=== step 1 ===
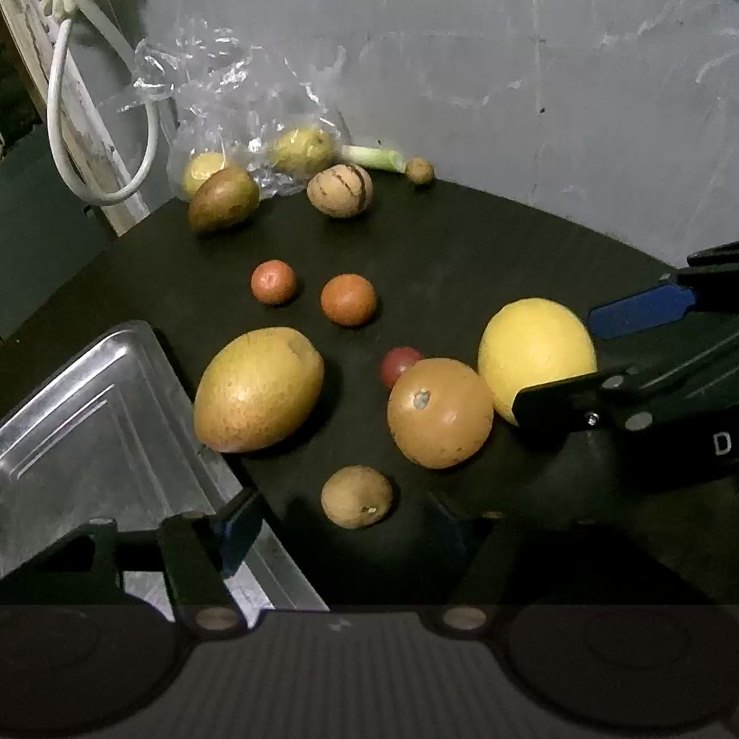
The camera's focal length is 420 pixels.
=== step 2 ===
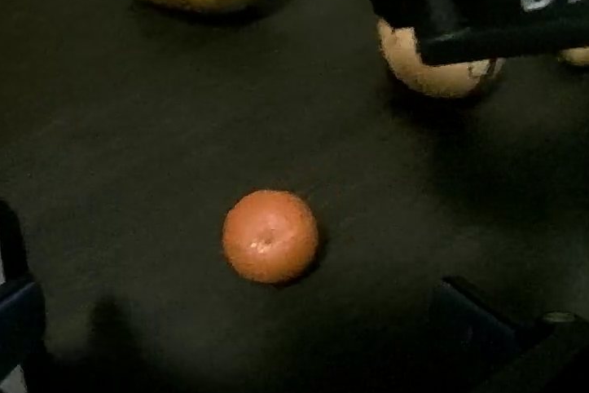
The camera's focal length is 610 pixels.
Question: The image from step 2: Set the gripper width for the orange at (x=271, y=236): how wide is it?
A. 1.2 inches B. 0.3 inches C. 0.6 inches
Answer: A

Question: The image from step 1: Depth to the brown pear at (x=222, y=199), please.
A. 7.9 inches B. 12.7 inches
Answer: B

